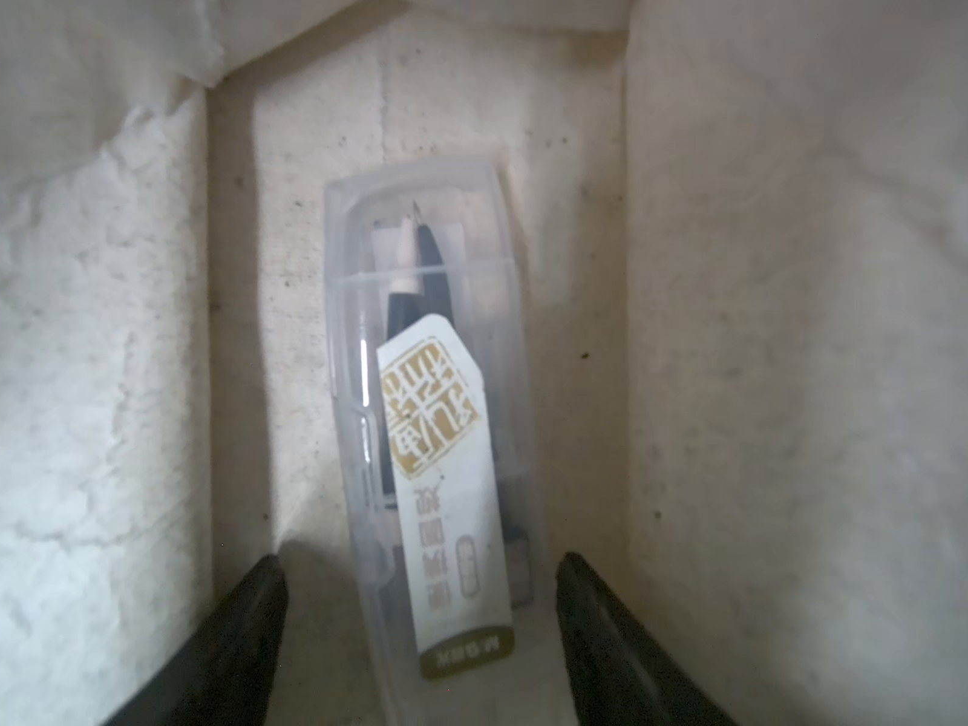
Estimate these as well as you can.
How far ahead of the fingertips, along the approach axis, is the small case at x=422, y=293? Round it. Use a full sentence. The approach depth from the fingertips to the small case at x=422, y=293 is about 3 centimeters.
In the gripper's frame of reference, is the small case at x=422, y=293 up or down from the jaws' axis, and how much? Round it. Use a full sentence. The up/down offset of the small case at x=422, y=293 from the tool axis, in the gripper's own frame, is 6 centimeters up.
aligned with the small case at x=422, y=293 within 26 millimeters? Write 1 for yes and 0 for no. 0
